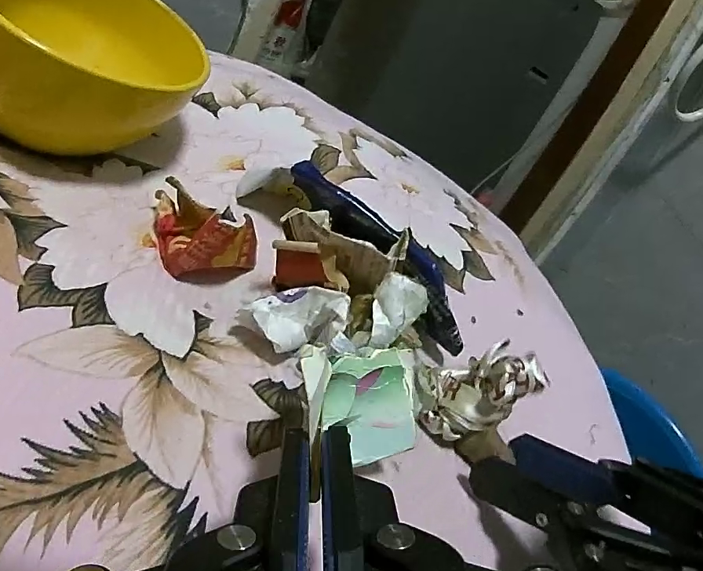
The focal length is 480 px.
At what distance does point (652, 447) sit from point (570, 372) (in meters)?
0.327

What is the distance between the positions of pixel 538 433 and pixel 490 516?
75mm

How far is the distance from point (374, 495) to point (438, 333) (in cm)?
15.0

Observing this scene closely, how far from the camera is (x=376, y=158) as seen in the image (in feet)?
1.071

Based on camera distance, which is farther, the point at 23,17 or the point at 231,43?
the point at 231,43

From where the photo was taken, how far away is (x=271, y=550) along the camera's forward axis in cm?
7.5

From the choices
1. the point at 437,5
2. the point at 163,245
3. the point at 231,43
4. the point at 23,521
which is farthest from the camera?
the point at 437,5

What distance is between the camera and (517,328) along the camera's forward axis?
30.2cm

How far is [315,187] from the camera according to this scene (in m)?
0.232

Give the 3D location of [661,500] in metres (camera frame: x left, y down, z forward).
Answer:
(-0.136, 0.088, 0.160)

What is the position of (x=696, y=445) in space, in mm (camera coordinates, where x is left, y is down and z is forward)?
(-643, 274, 683)

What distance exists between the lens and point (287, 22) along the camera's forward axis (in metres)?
1.399

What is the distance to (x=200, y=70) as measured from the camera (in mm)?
225

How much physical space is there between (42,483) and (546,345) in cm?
29.9

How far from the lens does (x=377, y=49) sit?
1.107 meters

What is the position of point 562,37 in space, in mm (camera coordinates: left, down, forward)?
(-573, -664, 1075)

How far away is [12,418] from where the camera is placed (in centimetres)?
10.6

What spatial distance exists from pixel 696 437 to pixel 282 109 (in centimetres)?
87.3

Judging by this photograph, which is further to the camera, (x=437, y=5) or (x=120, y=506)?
(x=437, y=5)

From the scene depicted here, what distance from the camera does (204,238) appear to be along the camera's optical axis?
0.576 ft

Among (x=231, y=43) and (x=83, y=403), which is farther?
(x=231, y=43)

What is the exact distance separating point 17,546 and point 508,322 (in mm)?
286

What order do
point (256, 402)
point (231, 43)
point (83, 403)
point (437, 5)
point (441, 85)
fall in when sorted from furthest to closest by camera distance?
1. point (441, 85)
2. point (437, 5)
3. point (231, 43)
4. point (256, 402)
5. point (83, 403)
